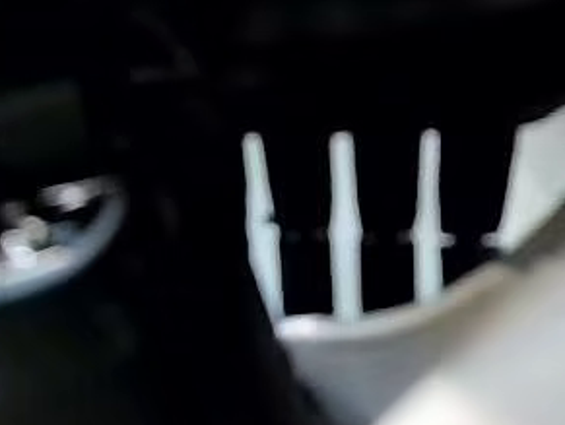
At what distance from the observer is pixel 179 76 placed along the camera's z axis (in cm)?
5.8

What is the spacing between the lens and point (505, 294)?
0.202 ft

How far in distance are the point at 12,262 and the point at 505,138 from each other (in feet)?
0.234

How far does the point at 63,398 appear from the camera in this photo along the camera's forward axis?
61 mm

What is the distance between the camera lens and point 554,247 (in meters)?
0.061

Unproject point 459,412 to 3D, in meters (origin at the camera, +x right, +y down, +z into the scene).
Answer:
(0.017, 0.020, 0.056)

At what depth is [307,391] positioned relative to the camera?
7.8cm

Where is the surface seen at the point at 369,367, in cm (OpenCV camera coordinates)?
(1.1, 2.0, 7.3)

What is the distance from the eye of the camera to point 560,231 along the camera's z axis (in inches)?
2.44

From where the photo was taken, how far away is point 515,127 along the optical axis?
0.221 ft

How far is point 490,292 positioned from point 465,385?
0.012m

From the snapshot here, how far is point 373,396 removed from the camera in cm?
7.5

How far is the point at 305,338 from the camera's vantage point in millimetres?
76

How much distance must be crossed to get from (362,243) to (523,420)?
0.201 feet

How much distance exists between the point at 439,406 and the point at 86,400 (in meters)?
0.035

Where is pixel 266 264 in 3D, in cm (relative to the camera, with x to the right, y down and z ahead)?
(-0.3, 1.0, 11.3)
